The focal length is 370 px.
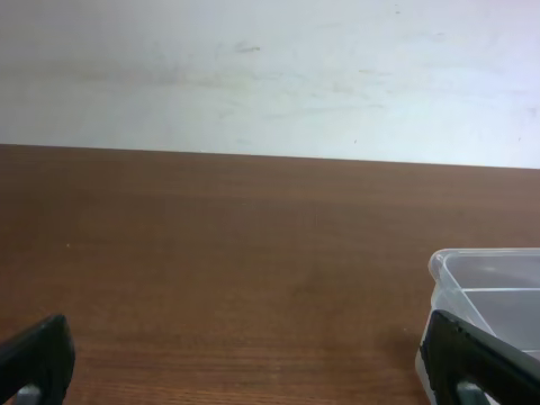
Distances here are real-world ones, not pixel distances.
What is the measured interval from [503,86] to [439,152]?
131 mm

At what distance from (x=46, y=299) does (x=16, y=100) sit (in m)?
0.428

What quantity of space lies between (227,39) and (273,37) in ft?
0.224

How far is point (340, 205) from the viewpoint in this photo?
49.6cm

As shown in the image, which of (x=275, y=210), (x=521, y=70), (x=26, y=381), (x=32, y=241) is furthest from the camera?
(x=521, y=70)

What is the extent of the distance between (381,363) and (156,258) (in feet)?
0.768

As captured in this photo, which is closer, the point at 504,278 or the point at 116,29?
the point at 504,278

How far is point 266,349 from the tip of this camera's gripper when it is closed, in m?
0.212

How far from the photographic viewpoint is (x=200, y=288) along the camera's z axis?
344 mm

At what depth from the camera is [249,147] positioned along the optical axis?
2.050 ft

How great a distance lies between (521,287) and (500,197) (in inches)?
12.50

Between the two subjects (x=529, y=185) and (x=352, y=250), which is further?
(x=529, y=185)

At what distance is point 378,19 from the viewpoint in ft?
1.731

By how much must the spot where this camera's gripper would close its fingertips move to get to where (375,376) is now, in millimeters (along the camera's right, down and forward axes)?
(84, 97, 182)

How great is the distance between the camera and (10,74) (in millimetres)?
560

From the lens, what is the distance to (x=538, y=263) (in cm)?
26.2

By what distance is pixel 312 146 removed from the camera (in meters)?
0.624

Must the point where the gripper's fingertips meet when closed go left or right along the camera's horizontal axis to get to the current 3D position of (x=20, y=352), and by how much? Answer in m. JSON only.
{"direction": "left", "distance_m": 0.046}

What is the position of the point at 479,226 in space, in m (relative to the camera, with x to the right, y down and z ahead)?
(0.263, 0.030, 0.469)

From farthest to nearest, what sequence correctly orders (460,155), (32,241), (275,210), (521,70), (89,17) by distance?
(460,155), (521,70), (89,17), (275,210), (32,241)

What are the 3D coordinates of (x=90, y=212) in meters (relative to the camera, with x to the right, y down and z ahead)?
(-0.225, 0.012, 0.446)

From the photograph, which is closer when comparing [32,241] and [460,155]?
[32,241]

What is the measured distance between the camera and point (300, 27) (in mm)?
532

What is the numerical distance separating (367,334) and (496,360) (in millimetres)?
255

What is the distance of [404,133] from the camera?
612 mm

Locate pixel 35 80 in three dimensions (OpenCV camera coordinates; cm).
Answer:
(-37.7, -19.6, 56.5)

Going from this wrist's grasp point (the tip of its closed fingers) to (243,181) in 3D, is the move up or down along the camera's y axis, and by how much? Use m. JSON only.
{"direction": "up", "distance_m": 0.065}
